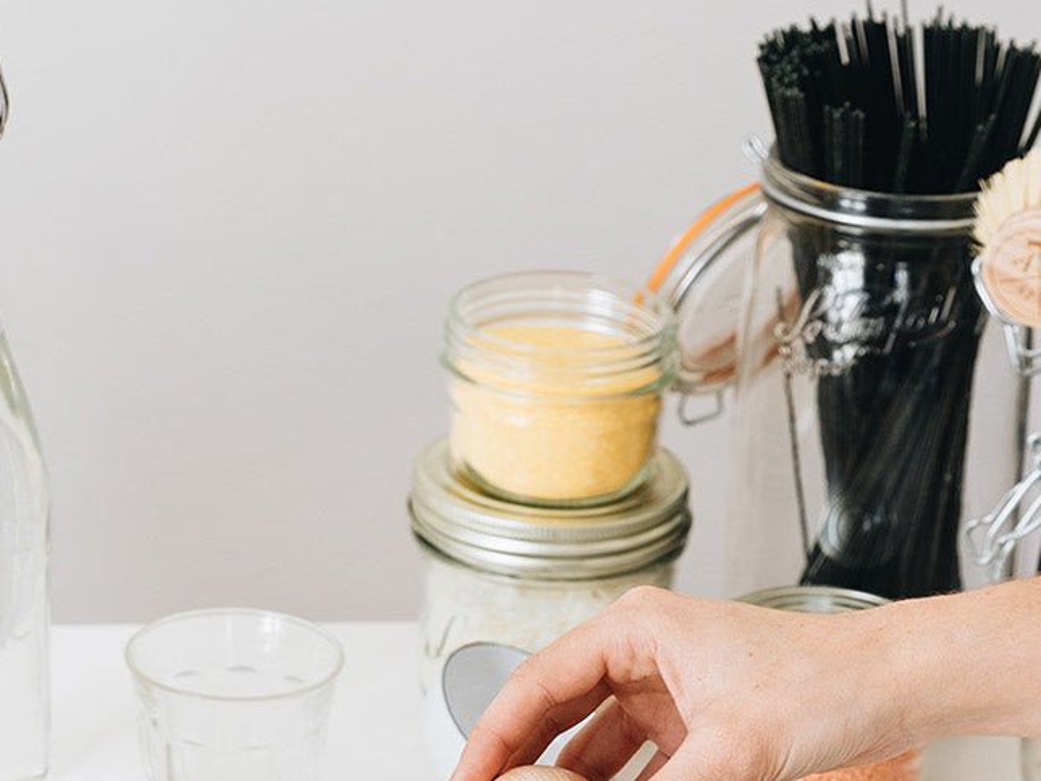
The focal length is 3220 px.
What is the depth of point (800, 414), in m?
1.312
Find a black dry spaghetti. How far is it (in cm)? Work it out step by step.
Location: (889, 282)
Edge pixels: (885, 592), (896, 15)
Size in pixels = sqrt((896 - 885)^2 + (592 - 15)^2) = 577 px
True size: about 22.8 cm
Distance = focal length * true size / size in pixels = 3220 * 22.8 / 577 = 127.2 cm
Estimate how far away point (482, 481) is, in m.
1.293
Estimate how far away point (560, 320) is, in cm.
130.3
